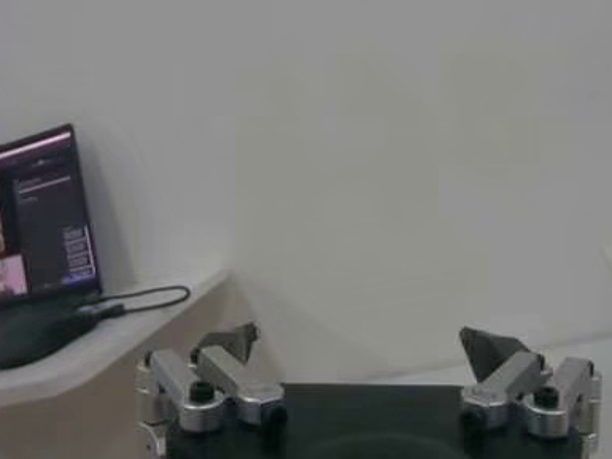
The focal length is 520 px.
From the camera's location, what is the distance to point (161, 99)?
0.77 metres

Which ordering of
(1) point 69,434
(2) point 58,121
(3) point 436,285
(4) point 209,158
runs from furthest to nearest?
(1) point 69,434 → (2) point 58,121 → (4) point 209,158 → (3) point 436,285

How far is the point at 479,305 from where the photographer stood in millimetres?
691

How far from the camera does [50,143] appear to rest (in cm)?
79.3

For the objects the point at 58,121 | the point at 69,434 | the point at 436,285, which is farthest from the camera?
the point at 69,434

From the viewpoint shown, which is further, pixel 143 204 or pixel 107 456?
pixel 107 456

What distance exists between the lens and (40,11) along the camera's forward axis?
2.626ft

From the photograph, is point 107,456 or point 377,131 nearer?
point 377,131

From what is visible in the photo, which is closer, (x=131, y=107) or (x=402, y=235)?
(x=402, y=235)

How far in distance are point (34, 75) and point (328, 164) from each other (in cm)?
48.4

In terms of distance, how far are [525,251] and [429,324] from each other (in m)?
0.16

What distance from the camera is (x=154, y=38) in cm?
75.8

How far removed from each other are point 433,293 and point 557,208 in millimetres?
195

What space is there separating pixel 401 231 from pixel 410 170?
83mm

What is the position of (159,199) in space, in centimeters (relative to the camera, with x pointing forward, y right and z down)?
(79.3, -21.6, -4.6)

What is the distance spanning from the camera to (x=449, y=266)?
2.280 ft

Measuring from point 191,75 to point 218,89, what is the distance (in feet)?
0.15

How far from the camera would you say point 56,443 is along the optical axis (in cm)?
88.9

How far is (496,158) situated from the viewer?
659mm

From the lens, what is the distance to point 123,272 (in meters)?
0.83

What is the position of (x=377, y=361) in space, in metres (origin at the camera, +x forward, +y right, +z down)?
(0.740, 0.102, 0.185)

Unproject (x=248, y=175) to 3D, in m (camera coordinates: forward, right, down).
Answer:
(0.751, -0.080, -0.077)

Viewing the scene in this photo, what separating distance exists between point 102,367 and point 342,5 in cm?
51.8
